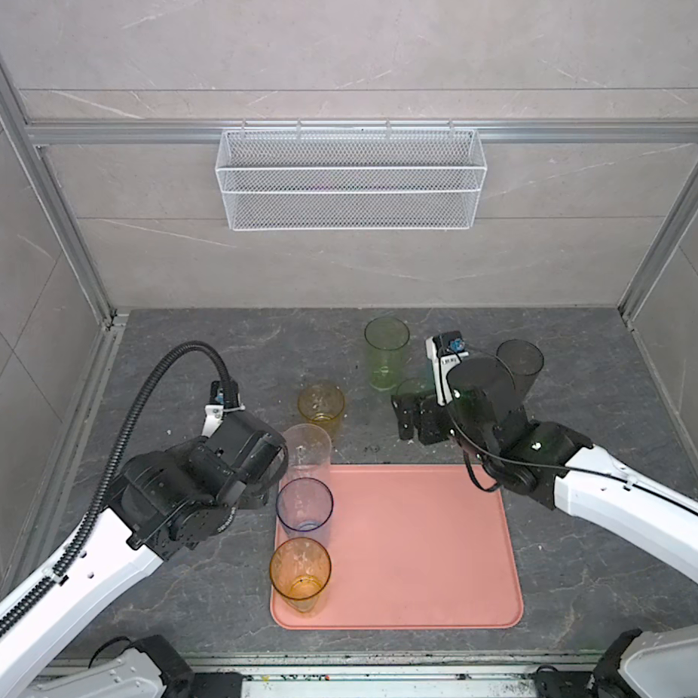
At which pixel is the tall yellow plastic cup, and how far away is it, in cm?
(301, 573), 83.7 cm
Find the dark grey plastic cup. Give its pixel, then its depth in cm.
(519, 368), 94.2 cm
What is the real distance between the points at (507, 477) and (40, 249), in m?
0.92
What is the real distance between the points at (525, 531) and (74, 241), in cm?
100.2
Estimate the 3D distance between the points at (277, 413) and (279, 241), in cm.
35.1
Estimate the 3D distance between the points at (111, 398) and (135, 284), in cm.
27.5
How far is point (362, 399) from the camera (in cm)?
108.5
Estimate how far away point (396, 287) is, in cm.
121.0
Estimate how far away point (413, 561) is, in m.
0.87
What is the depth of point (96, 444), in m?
1.02
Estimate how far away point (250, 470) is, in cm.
53.4
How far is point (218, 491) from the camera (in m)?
0.51
